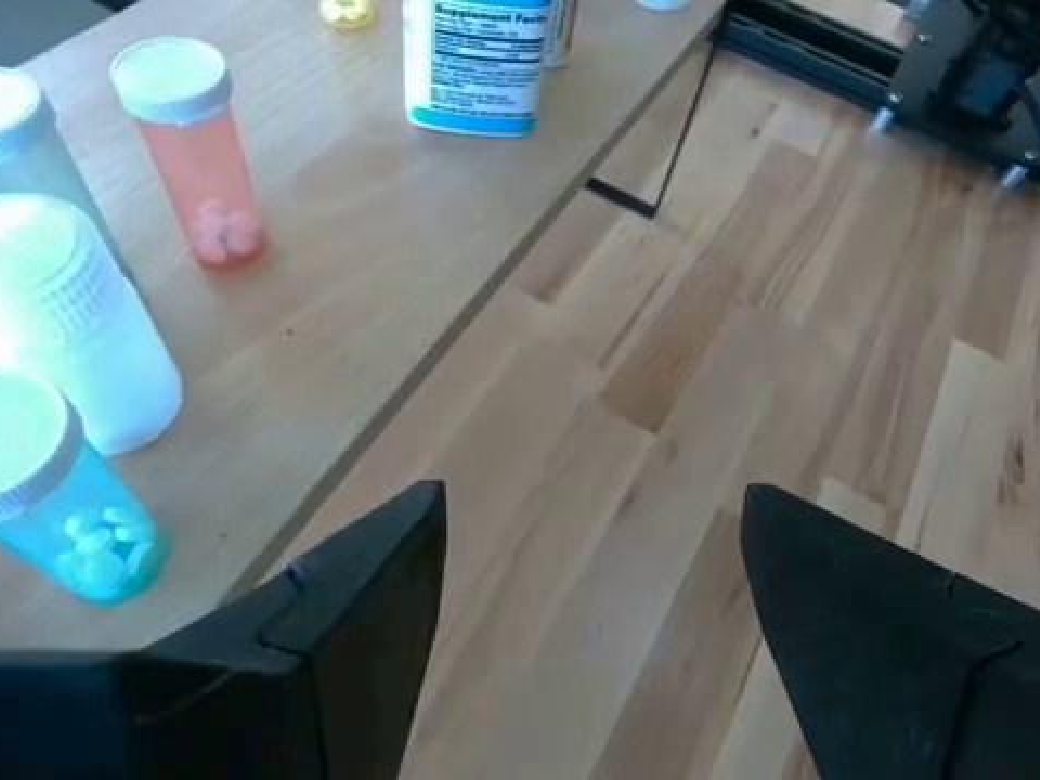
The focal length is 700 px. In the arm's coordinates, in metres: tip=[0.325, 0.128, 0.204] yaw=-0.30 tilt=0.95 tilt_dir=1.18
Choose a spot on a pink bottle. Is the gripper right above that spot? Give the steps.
Pink bottle: at (172, 74)
Going straight down, the gripper lands at: (509, 739)
Gap right in the picture: about -0.100 m
Gap up in the picture: about 0.114 m
Picture right, in the arm's axes = (cos(yaw), sin(yaw)) = (cos(-0.30), sin(-0.30)) = (0.955, -0.296)
Picture up, in the arm's axes = (-sin(yaw), cos(yaw)) = (0.296, 0.955)
Move = gap right * picture right + gap up * picture up = -0.100 * (0.955, -0.296) + 0.114 * (0.296, 0.955) = (-0.062, 0.138) m
Target = tip + move = (0.325, 0.128) + (-0.062, 0.138) = (0.263, 0.266) m
Length of the move = sqrt((-0.062)^2 + 0.138^2) = 0.151 m
Lined up (within 0.02 m)? 0.151 >= 0.02, so no
